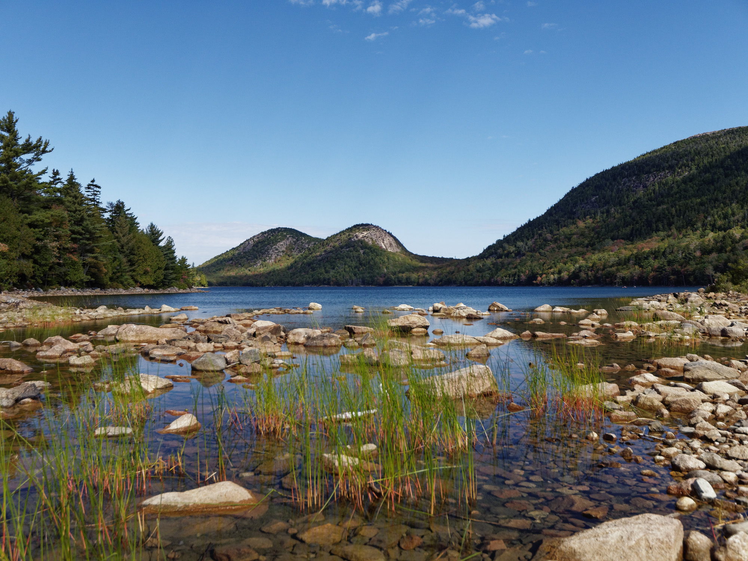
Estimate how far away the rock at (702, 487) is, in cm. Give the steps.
Edges: (696, 478), (709, 500)
Actual span ≈ 30.6 cm
Span in pixels = √((709 − 696)² + (500 − 478)²) = 26 px
Focal length ≈ 430 px
Depth = focal length × actual span ÷ span in pixels = 430 × 30.6 ÷ 26 = 506.1 cm
